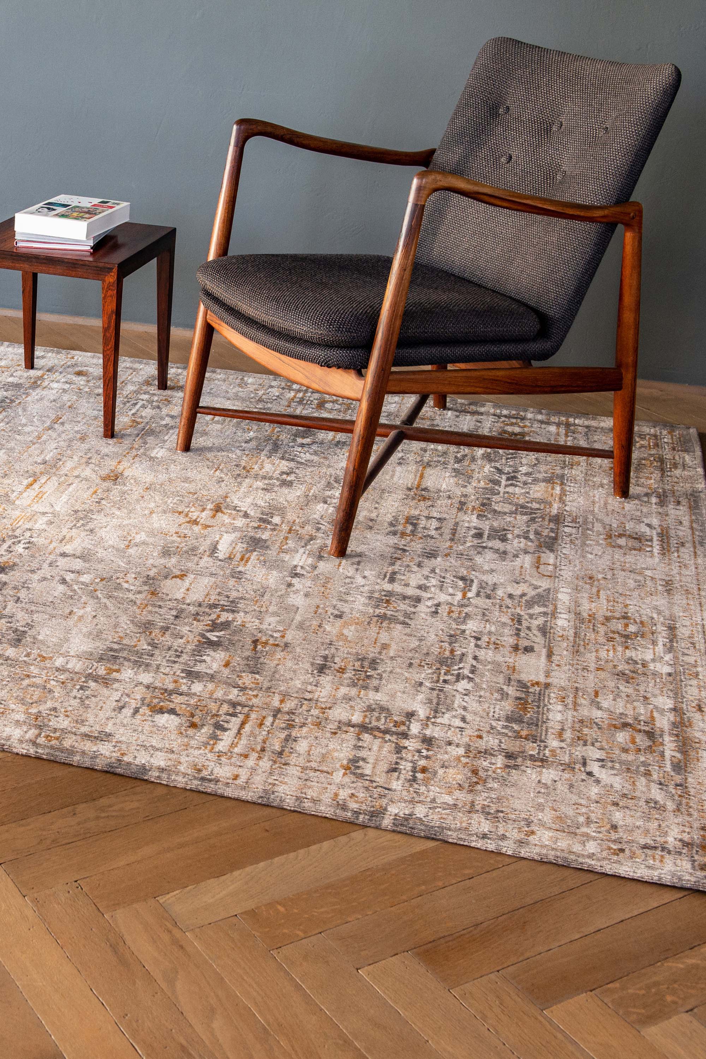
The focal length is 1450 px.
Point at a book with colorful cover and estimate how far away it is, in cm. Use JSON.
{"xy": [71, 217], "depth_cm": 266.1}
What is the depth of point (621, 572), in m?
2.360
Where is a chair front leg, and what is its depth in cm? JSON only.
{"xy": [377, 375], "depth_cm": 226.7}
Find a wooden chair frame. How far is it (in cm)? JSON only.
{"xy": [389, 335], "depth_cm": 225.0}
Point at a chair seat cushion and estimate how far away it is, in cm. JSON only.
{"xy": [359, 299], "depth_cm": 232.4}
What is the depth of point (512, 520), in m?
2.502
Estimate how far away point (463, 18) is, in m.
3.015
